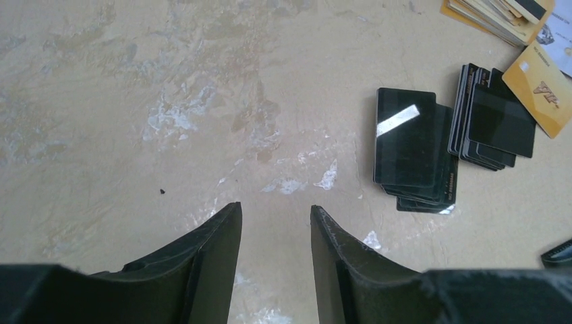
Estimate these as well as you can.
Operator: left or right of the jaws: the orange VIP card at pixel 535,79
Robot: right
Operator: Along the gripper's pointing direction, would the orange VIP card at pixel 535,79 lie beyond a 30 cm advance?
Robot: no
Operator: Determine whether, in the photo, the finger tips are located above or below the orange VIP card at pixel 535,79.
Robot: below
